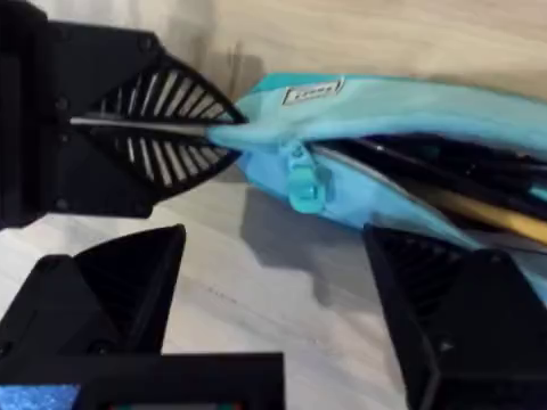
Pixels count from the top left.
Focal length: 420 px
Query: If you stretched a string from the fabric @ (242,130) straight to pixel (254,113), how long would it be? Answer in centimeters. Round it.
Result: 3cm
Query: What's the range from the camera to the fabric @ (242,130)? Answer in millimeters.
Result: 196mm
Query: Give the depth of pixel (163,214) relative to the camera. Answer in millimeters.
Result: 334mm
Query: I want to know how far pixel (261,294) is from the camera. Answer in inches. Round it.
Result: 12in
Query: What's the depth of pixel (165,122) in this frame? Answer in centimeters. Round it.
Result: 20cm
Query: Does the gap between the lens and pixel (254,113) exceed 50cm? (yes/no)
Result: No
